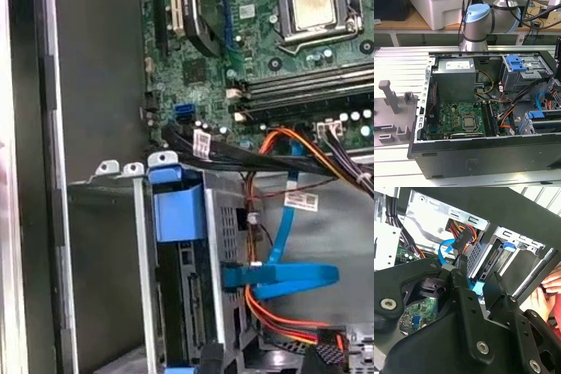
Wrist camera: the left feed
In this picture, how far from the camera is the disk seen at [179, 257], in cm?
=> Estimated at 23.9 centimeters.
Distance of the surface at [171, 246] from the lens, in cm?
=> The camera is 24.1 centimeters from the surface at [171, 246].
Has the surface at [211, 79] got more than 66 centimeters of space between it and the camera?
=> no
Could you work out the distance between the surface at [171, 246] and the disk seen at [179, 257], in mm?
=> It comes to 7 millimeters.
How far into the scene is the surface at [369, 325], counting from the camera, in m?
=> I'd estimate 0.339 meters.
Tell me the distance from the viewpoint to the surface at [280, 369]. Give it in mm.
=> The depth is 273 millimeters.
